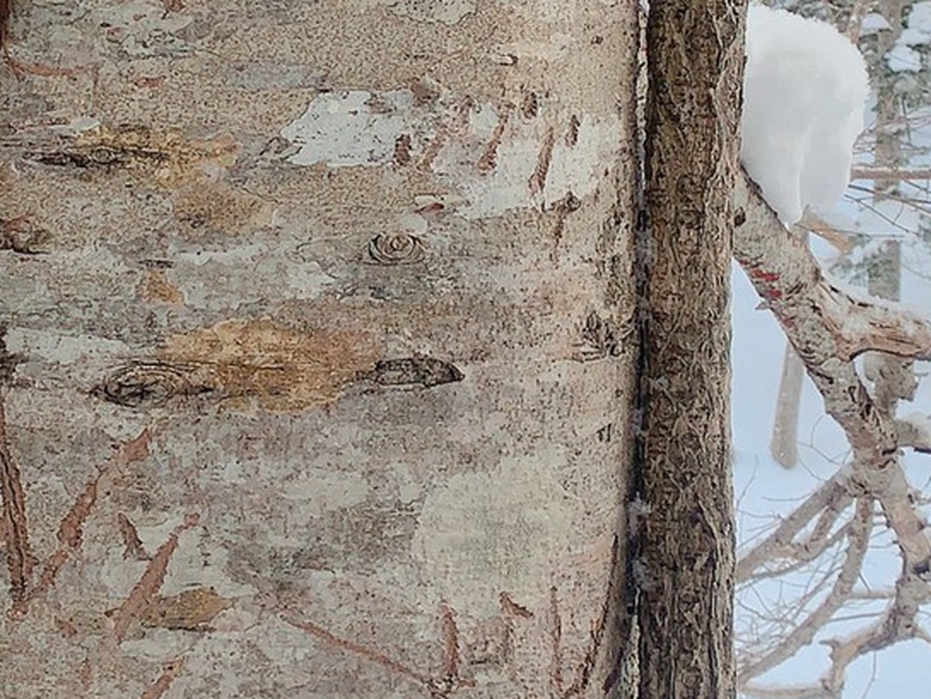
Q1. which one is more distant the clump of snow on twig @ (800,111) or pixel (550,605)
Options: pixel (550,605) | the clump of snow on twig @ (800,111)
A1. the clump of snow on twig @ (800,111)

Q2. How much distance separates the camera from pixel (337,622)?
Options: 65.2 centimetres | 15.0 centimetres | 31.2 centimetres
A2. 65.2 centimetres

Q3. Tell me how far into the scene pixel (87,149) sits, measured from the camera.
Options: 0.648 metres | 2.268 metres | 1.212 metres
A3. 0.648 metres

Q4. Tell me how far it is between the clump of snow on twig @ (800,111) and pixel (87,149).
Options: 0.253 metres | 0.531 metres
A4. 0.531 metres

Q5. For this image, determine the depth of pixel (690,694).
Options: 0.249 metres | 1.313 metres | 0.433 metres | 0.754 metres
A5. 0.754 metres

